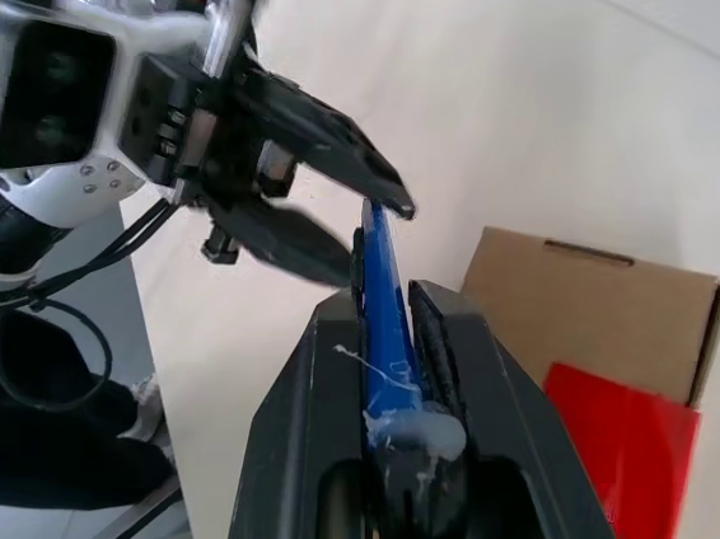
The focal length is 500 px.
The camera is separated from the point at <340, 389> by 2.6 inches.
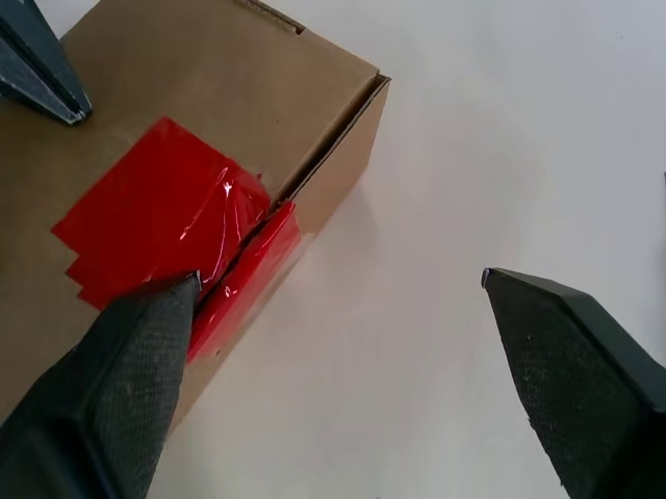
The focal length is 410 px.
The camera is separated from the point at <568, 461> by 2.7 inches.
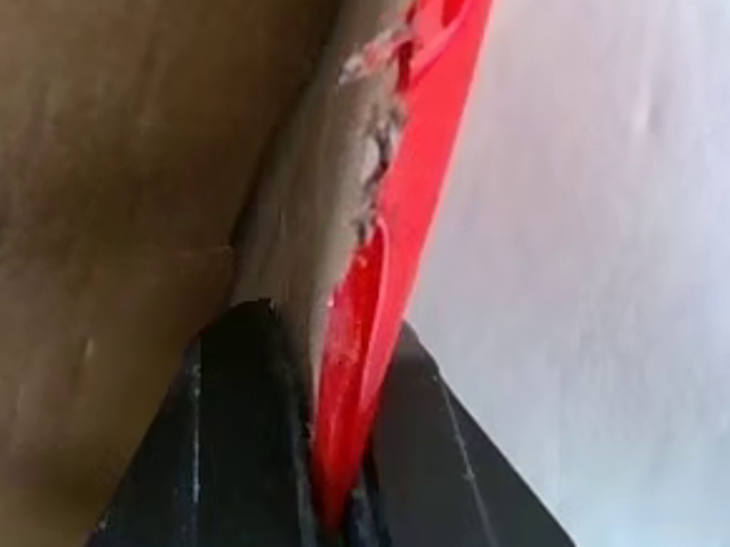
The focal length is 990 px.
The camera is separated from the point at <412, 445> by 2.7 inches.
